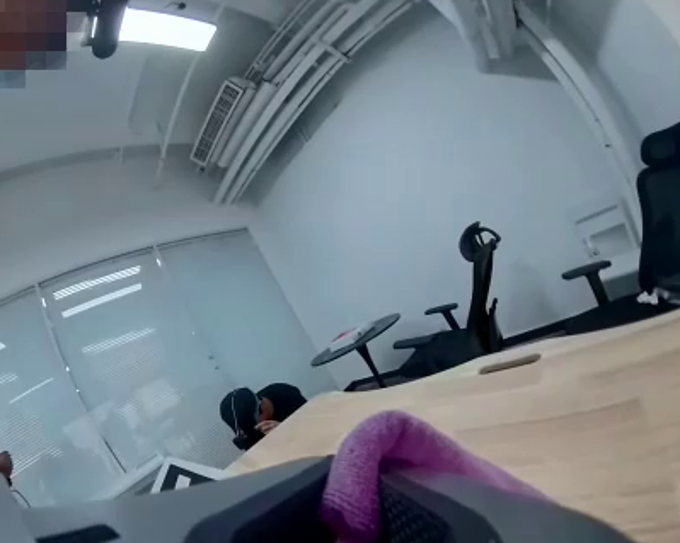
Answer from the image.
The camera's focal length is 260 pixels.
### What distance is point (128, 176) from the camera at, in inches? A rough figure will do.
88 in

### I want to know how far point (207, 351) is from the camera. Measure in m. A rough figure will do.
2.06 m

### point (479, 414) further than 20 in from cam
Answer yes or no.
No

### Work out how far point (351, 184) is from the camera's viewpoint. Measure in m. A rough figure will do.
2.29 m

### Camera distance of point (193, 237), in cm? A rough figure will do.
245 cm

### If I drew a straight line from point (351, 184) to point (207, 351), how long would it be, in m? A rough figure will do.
1.94 m

